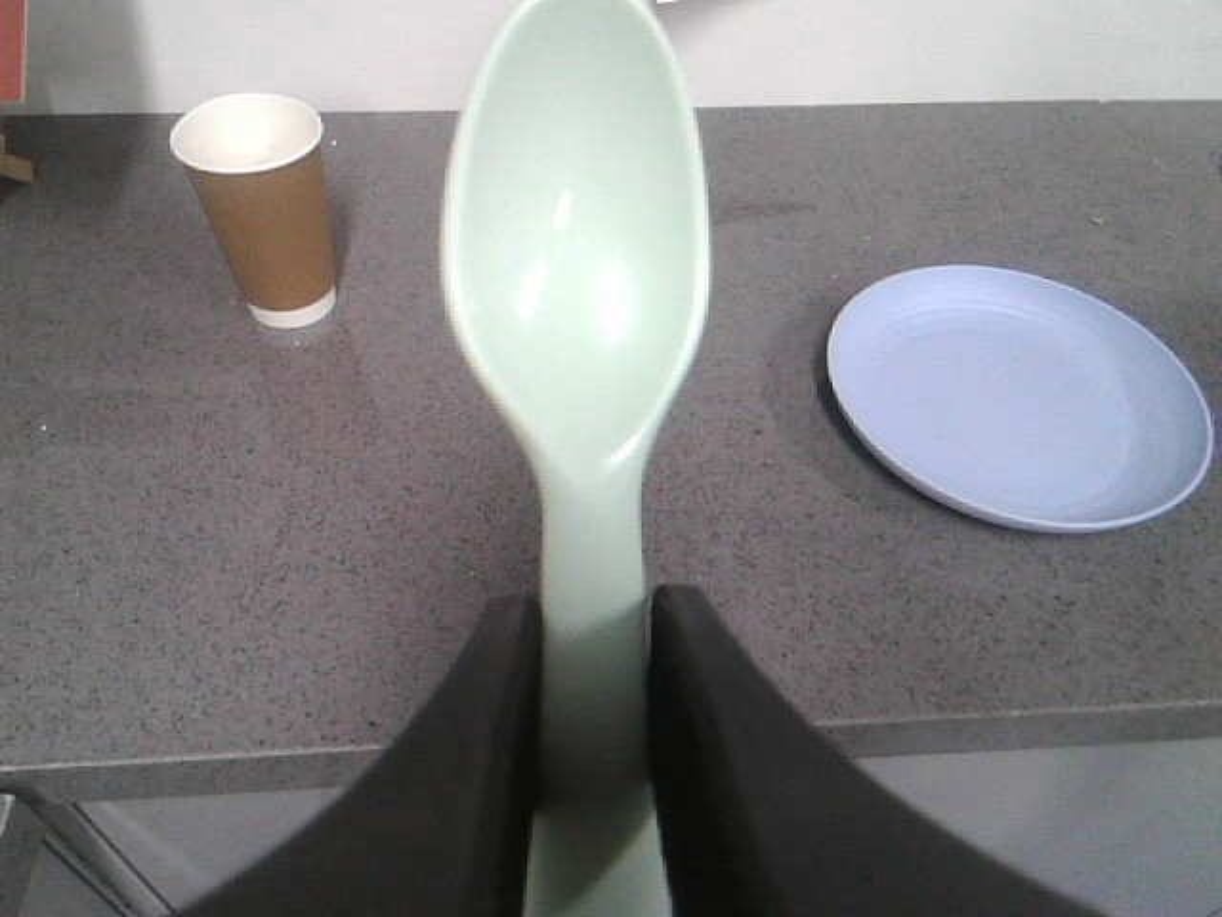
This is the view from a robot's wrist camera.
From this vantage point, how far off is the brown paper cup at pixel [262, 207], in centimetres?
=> 55.9 centimetres.
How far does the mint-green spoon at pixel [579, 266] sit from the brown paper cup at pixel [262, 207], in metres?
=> 0.466 metres.
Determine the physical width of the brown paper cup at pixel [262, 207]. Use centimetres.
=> 7.7 centimetres.
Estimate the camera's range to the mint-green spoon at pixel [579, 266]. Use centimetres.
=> 14.7 centimetres.
